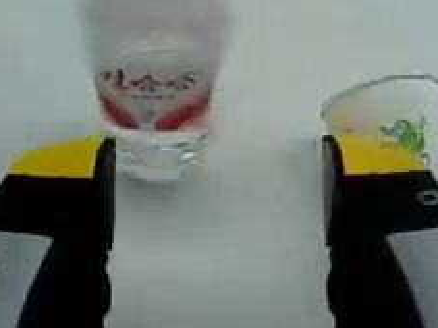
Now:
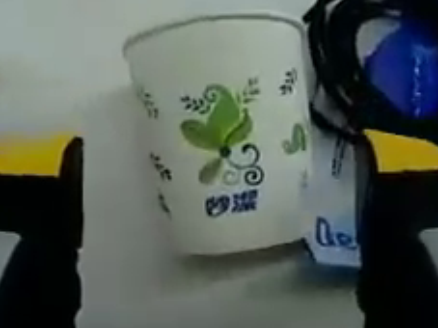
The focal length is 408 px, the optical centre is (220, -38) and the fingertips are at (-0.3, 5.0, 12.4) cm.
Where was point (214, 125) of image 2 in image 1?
[403, 144]
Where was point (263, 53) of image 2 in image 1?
[427, 100]
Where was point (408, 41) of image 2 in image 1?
out of view
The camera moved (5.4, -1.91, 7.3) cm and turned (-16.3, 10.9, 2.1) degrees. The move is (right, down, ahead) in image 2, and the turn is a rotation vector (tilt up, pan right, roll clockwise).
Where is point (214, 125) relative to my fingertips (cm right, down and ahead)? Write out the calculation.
In image 1: (403, 144)
Lens distortion: too large to triangulate
Depth by eye ≈ 11.9 cm
Right of the camera ≈ -0.2 cm
Down from the camera ≈ 5.0 cm
Offset = (right, down, depth) - fingertips = (-0.2, 5.0, 11.9) - (-0.3, 5.0, 12.4) = (0.1, 0.0, -0.5) cm
Between the fingers? yes
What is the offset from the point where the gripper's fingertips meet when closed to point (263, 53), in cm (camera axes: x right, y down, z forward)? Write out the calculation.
In image 1: (427, 100)
Lens distortion: too large to triangulate
Depth by eye ≈ 13.3 cm
Right of the camera = (x - centre x) * depth / focal length = (263 - 220) * 13.3 / 408 = 1.4 cm
Down from the camera = (y - centre y) * depth / focal length = (53 - (-38)) * 13.3 / 408 = 3.0 cm
Offset = (right, down, depth) - fingertips = (1.4, 3.0, 13.3) - (-0.3, 5.0, 12.4) = (1.7, -2.0, 0.9) cm
Between the fingers? no
